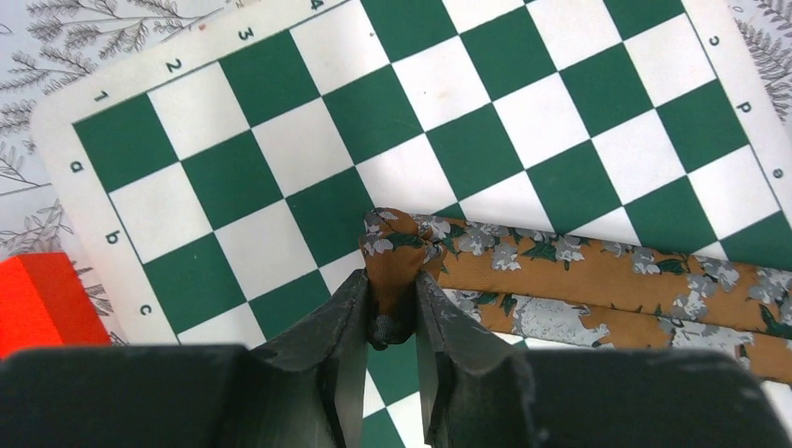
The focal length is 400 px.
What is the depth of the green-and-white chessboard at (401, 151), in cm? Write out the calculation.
Actual size ≈ 35.0 cm
Opposite edges: (63, 201), (766, 99)
Size in the image = √((766 − 63)² + (201 − 99)²) = 710 px
Depth = focal length × actual size / size in the image = 400 × 35.0 / 710 = 19.7 cm
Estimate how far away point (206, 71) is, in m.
0.191
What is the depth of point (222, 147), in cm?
19.0
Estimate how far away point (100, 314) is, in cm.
18.7
